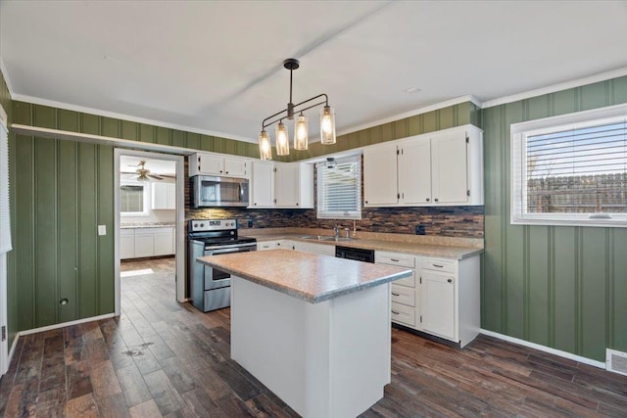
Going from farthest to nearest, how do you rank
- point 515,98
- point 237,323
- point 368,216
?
point 368,216 > point 515,98 > point 237,323

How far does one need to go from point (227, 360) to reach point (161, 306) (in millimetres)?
1955

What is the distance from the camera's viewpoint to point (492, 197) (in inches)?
125

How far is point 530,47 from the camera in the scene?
2162 millimetres

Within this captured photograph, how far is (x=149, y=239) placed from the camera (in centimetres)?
776

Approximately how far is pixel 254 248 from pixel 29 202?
8.27ft

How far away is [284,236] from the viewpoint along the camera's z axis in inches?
195

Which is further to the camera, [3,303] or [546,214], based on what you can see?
[546,214]

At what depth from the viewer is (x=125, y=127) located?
3682 millimetres

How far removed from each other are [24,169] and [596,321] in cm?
558

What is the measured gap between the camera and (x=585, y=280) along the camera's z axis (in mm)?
2666

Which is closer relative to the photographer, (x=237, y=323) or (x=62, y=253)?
(x=237, y=323)

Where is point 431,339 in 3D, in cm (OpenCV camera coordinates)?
(119, 131, 310)

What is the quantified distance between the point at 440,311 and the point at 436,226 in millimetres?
1026

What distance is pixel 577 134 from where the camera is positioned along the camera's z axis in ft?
9.03

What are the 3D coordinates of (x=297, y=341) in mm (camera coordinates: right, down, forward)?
(-103, 844, 1967)

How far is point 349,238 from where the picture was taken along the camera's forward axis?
4.52 m

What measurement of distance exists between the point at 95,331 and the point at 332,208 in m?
3.44

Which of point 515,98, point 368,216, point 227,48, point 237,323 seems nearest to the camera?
point 227,48

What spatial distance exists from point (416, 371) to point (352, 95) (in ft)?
8.41

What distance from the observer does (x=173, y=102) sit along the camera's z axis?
3240 millimetres

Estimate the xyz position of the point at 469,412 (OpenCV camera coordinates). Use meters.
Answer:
(1.01, 1.32, 2.00)

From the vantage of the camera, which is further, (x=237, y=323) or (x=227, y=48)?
(x=237, y=323)
